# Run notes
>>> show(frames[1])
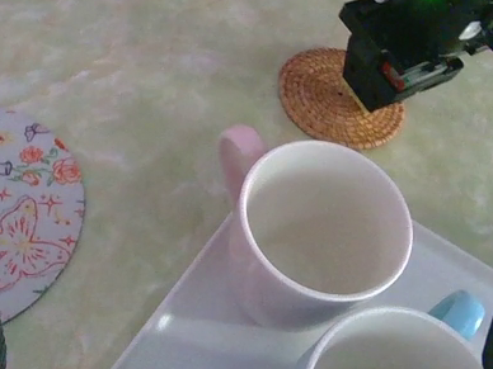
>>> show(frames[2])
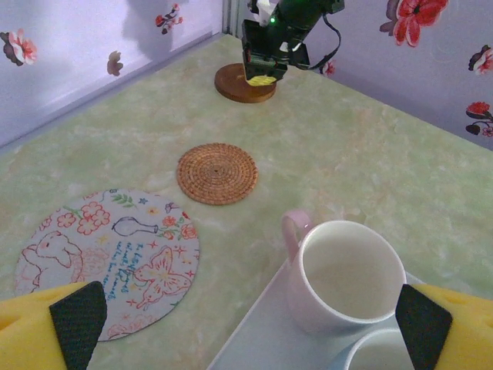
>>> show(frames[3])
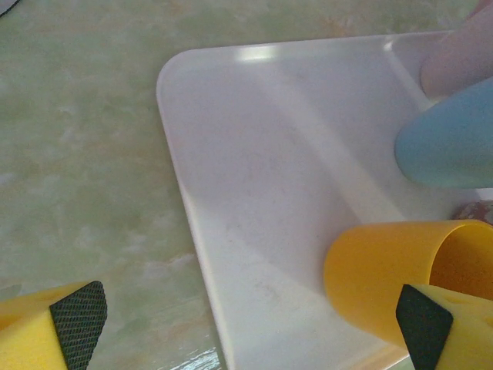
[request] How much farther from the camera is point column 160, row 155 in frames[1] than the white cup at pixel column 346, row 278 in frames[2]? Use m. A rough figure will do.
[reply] 0.07
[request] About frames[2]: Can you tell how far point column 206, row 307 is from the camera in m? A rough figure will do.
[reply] 0.30
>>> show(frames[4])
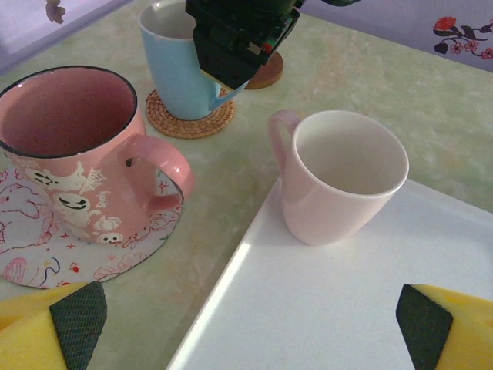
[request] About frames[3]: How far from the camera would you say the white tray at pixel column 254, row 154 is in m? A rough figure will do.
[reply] 0.23
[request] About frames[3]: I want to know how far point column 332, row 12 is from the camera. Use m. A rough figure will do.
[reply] 0.28
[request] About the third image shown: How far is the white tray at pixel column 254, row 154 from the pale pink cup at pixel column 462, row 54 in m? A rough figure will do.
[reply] 0.20
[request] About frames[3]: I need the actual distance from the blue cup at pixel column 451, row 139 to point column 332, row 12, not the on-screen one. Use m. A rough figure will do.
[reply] 0.16
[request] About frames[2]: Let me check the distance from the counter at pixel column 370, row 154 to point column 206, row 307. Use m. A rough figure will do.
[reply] 0.33
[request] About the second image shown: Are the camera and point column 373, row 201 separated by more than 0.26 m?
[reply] Yes.
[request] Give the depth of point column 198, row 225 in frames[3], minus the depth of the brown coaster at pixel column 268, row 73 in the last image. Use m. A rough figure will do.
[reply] -0.21
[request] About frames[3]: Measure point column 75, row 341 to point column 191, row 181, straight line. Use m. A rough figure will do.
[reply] 0.14
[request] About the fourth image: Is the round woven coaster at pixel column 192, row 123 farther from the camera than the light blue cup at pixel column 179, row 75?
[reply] Yes.
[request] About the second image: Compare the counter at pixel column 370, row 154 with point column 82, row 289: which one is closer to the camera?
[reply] point column 82, row 289
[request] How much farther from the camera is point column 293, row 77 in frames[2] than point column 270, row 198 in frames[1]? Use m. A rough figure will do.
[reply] 0.30
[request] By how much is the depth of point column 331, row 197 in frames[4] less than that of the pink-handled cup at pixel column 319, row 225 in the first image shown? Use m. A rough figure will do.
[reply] 0.10
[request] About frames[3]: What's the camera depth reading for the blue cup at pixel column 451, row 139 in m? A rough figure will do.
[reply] 0.22
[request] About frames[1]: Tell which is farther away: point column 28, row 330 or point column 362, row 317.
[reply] point column 28, row 330
